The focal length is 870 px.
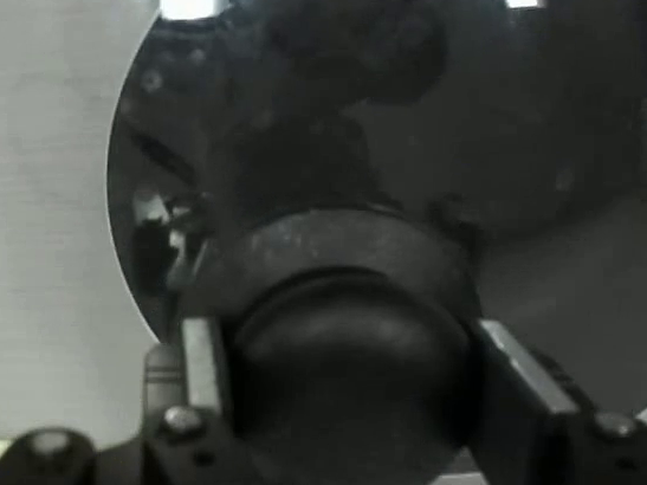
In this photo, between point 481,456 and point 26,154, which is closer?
point 481,456

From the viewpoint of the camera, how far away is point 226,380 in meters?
0.141

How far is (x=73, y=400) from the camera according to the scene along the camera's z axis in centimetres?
53.0

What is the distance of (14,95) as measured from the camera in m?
0.451

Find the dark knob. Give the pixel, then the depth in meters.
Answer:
[351, 395], 0.150 meters

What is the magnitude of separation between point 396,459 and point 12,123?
1.211 ft

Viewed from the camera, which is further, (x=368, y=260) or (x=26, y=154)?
(x=26, y=154)

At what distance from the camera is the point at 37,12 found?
0.432 metres

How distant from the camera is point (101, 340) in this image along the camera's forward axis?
20.05 inches

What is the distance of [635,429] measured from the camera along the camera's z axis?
133mm

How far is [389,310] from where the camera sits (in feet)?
0.495

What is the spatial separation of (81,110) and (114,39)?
44 millimetres

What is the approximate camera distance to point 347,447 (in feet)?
0.501

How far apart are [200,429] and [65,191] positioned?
1.234ft

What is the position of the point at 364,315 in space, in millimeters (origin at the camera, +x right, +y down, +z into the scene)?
(7, 12, 150)

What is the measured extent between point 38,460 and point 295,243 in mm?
67

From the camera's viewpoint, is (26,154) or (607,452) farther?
(26,154)

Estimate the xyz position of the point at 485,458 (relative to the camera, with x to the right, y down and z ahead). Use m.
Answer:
(0.028, 0.039, 0.160)
